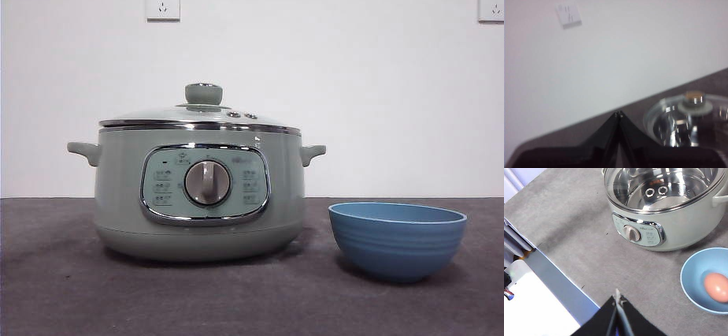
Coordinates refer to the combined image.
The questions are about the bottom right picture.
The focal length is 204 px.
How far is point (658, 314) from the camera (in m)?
0.391
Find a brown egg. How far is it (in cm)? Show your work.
Location: (719, 287)
Edge pixels: (711, 297), (727, 278)
Size in pixels = √((727 - 711)² + (297 - 278)²) = 25 px
Real size ≈ 4.4 cm
Depth = focal length × real size / size in pixels = 204 × 4.4 / 25 = 35.9 cm
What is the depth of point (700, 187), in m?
0.454
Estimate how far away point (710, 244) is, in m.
0.433
